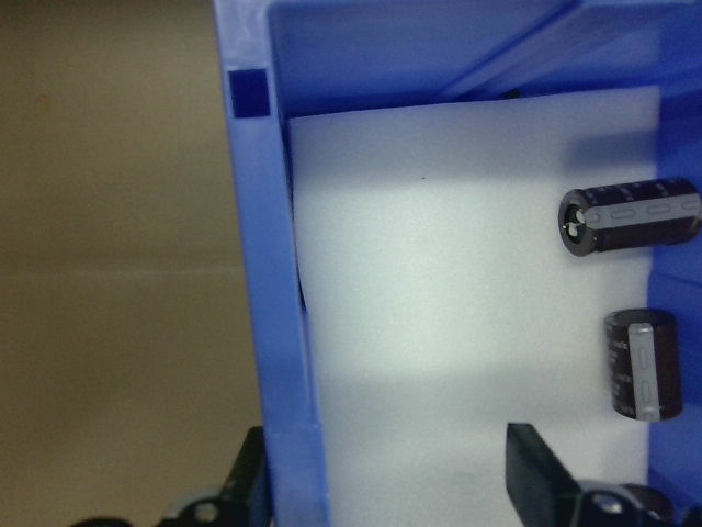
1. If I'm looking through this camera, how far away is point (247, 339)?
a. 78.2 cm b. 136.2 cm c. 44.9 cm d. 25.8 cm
d. 25.8 cm
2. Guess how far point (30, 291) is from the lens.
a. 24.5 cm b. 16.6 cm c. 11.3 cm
a. 24.5 cm
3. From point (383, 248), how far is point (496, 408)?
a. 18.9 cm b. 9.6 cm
b. 9.6 cm
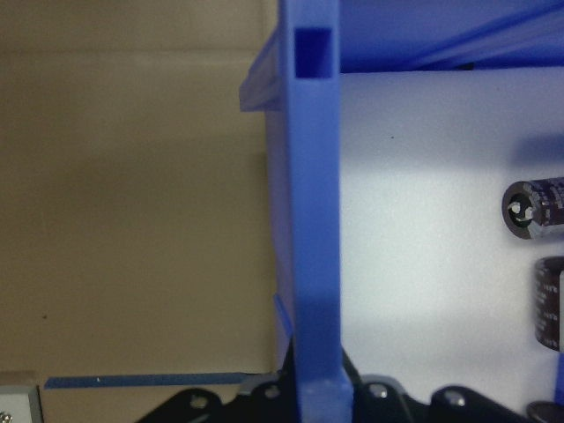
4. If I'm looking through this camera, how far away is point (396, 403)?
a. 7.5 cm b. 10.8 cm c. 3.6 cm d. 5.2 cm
b. 10.8 cm
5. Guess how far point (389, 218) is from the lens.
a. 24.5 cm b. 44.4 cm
a. 24.5 cm
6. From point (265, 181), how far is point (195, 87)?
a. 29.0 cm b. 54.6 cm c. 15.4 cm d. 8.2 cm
d. 8.2 cm
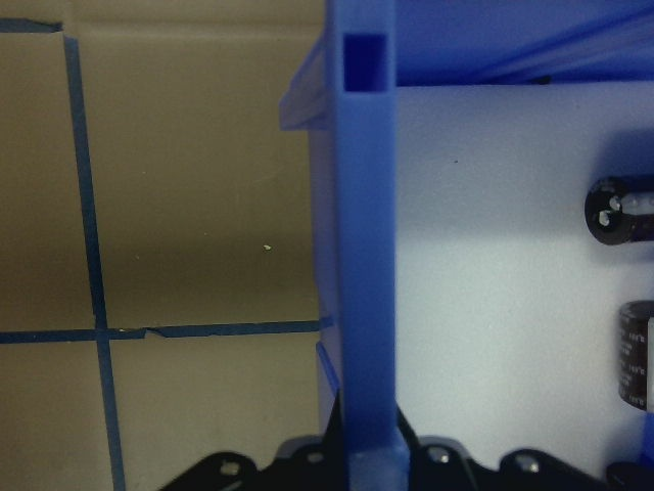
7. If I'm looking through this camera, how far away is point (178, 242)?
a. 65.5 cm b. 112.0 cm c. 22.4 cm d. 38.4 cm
d. 38.4 cm
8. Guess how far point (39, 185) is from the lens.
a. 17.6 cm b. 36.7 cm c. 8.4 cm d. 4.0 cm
b. 36.7 cm
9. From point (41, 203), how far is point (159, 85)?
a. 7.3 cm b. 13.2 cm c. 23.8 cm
b. 13.2 cm
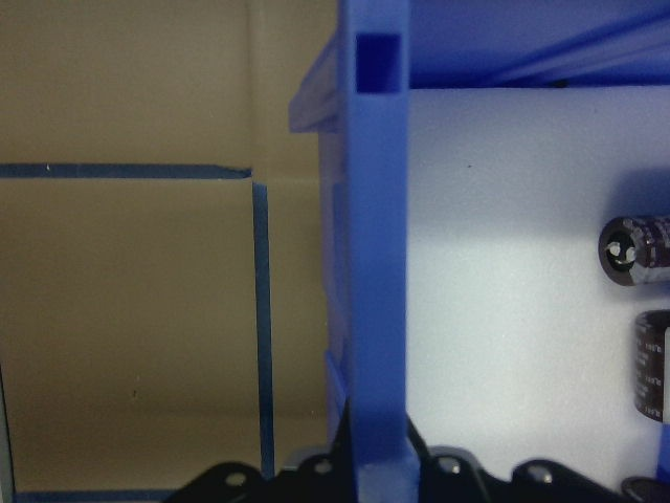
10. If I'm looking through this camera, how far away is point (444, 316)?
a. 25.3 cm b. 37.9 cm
a. 25.3 cm
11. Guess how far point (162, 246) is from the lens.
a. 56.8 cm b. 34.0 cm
b. 34.0 cm
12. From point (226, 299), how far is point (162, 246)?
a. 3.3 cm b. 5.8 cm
b. 5.8 cm
